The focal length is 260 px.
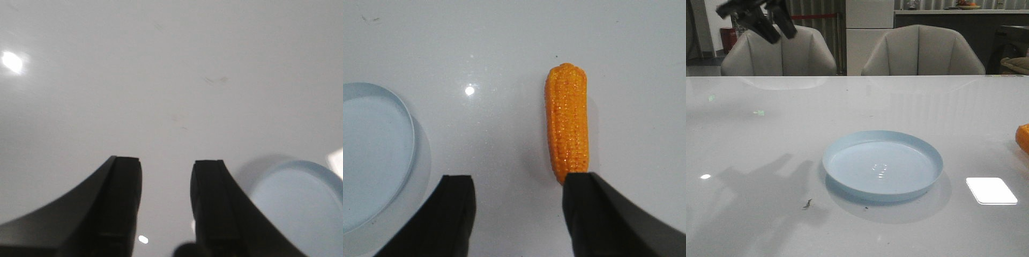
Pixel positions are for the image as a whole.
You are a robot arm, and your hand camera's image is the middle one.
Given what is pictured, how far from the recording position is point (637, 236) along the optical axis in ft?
0.23

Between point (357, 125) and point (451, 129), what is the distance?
12.4 cm

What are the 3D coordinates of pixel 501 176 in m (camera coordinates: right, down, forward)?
(-0.013, 0.060, 0.291)

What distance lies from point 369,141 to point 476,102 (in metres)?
0.14

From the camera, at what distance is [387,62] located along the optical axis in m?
0.37

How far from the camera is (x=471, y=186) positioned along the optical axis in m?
0.10

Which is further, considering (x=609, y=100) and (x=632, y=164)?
(x=609, y=100)

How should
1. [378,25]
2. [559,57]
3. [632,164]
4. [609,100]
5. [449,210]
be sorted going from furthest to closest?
[378,25], [559,57], [609,100], [632,164], [449,210]

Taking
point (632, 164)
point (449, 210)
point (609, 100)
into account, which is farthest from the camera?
point (609, 100)

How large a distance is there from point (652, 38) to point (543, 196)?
0.24 m

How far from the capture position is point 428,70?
0.36 meters

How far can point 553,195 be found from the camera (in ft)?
0.91

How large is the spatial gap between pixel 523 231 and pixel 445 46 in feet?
0.85

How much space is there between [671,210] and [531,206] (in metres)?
0.14

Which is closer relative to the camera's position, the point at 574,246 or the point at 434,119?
the point at 574,246

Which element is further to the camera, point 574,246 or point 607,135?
point 607,135

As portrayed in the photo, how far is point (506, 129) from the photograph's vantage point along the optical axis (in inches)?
12.24

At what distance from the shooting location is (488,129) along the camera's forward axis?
313mm

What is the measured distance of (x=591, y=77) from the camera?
1.061 feet

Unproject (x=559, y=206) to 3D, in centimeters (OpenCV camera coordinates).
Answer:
(4.8, 8.7, 27.3)

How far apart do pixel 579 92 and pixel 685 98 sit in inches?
5.05

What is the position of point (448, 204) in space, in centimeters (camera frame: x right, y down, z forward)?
(-2.2, 2.8, 9.0)

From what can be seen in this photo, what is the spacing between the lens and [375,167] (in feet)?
1.02
